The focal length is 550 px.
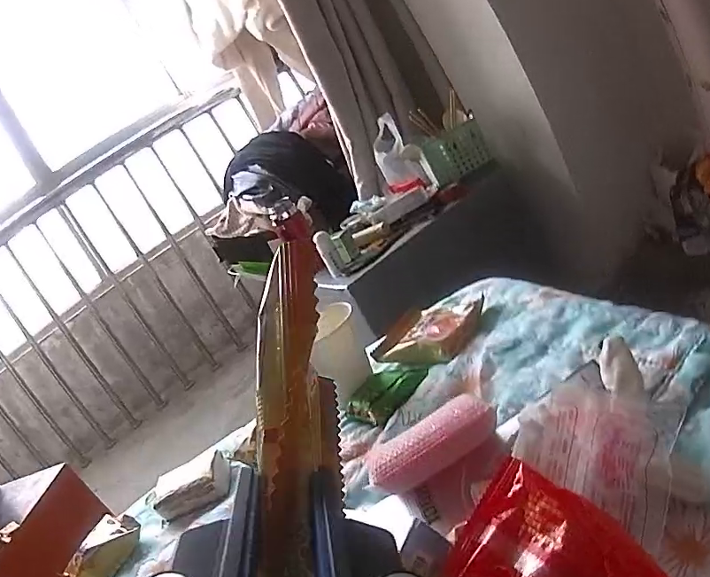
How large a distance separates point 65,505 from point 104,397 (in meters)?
1.38

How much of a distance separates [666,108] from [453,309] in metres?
1.50

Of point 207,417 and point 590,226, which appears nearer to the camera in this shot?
point 590,226

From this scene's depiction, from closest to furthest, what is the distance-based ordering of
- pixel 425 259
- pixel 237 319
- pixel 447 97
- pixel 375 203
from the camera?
1. pixel 425 259
2. pixel 375 203
3. pixel 447 97
4. pixel 237 319

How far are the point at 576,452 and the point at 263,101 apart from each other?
228.1cm

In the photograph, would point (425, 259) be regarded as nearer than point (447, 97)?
Yes

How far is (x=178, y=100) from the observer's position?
7.830 ft

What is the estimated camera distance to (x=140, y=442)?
2.05 metres

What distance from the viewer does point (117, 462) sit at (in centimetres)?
199.5

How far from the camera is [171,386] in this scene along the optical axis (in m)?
2.34

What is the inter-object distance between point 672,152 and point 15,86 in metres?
2.69

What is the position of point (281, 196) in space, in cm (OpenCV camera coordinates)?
(-21.8, -28.0, 162.2)

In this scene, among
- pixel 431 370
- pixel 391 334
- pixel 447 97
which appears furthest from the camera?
pixel 447 97

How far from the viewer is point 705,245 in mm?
1255

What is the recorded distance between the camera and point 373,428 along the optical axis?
474 mm

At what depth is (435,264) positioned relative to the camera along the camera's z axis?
126.3cm

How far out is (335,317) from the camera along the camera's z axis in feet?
1.77

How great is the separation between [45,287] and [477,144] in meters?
1.79

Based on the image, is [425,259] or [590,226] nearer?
[425,259]

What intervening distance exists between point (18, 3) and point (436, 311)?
2.61 metres

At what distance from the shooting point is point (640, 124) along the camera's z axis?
152.0 centimetres

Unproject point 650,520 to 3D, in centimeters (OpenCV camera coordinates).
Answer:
(16.3, 11.7, 24.1)

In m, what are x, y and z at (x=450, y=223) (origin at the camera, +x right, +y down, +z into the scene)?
(0.228, -0.156, 1.284)
